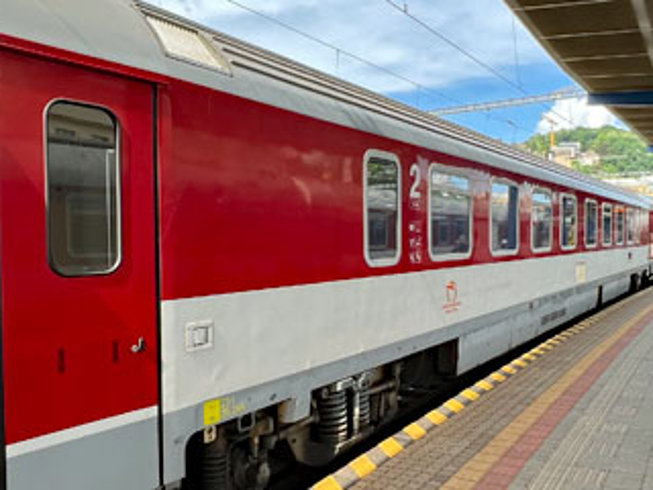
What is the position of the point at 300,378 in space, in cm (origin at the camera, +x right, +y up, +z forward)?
(-17, -87, 488)

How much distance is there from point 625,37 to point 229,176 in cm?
678

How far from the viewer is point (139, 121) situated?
3607 millimetres

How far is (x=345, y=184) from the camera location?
17.7 feet

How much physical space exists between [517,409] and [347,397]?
1.56m

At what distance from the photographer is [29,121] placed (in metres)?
3.16

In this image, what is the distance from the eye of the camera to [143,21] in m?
3.95

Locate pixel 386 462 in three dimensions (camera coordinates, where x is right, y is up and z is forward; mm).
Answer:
(403, -1474, 5083)

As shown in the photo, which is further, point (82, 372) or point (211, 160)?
point (211, 160)

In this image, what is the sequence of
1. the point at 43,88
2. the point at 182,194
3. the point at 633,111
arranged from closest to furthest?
the point at 43,88
the point at 182,194
the point at 633,111

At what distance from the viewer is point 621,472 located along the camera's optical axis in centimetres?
488

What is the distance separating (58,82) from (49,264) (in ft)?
2.61

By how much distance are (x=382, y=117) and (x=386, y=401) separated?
2619 millimetres

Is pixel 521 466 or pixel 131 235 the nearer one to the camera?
pixel 131 235

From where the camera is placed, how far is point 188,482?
467 centimetres

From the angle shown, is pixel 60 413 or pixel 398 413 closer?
pixel 60 413

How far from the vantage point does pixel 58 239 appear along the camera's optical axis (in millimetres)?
3310

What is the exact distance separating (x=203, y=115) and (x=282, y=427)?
225cm

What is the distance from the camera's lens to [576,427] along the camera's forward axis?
19.3 feet

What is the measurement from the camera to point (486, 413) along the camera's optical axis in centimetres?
631

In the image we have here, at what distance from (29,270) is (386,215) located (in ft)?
11.1

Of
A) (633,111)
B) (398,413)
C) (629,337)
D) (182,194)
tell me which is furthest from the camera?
(633,111)

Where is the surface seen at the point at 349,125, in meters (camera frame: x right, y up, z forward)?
(0.16, 0.86, 5.42)
